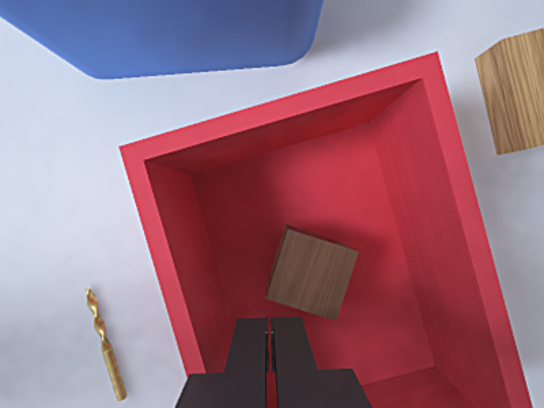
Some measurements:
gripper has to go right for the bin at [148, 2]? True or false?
False.
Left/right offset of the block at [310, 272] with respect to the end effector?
Right 0.020 meters.
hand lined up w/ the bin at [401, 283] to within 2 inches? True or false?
False.
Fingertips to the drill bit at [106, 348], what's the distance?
0.113 meters.
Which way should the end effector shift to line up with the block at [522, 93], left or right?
Right.
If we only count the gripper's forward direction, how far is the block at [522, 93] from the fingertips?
0.019 meters.
